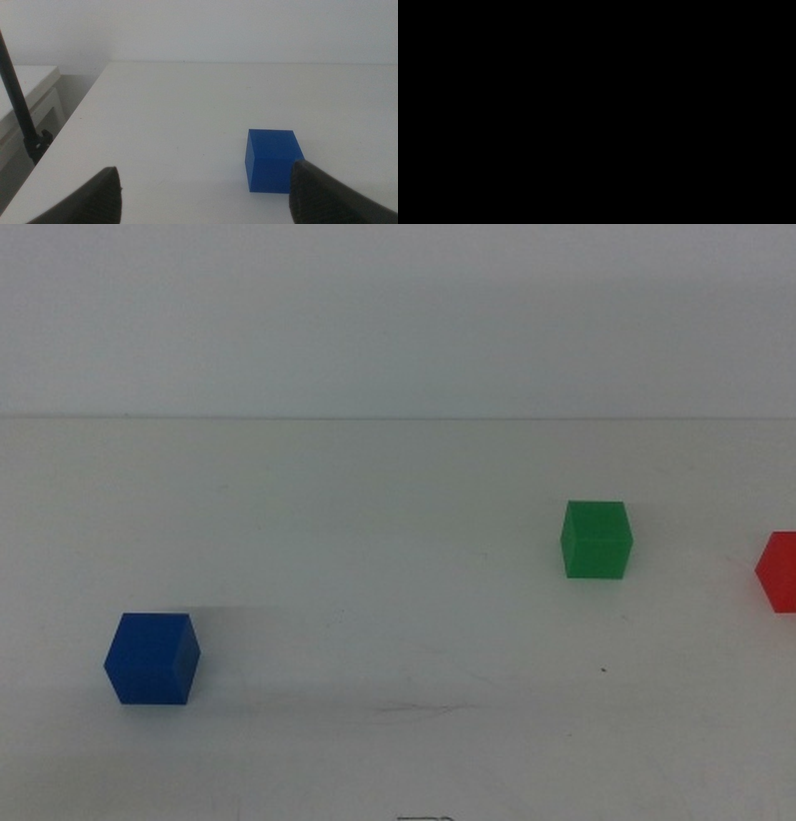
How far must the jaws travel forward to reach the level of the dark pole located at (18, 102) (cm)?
28.5 cm
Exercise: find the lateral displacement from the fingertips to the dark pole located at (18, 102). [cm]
left 26.2 cm
